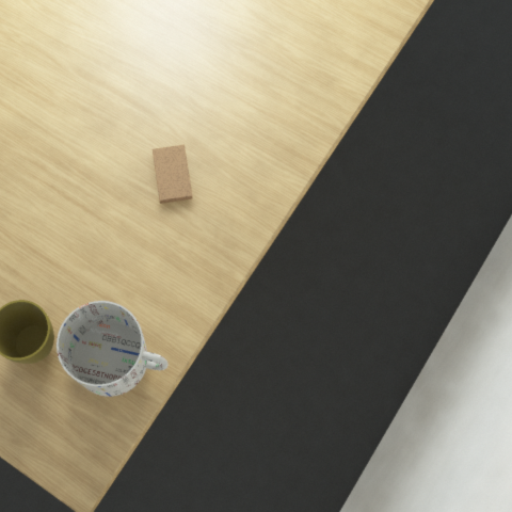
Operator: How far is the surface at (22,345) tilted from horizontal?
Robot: 0°
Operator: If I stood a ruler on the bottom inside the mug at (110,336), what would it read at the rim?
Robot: 3.6 inches
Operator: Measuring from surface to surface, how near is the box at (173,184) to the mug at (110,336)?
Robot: 6.7 inches
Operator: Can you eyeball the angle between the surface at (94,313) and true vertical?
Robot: 1°
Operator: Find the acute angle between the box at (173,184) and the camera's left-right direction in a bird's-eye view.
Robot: 80°
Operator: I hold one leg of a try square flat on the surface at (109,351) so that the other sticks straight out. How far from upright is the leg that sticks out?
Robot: 0°
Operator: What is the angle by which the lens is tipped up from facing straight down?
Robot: 18°
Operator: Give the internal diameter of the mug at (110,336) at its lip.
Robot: 3.8 inches
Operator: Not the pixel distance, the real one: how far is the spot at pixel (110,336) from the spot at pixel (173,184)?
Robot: 8.7 inches
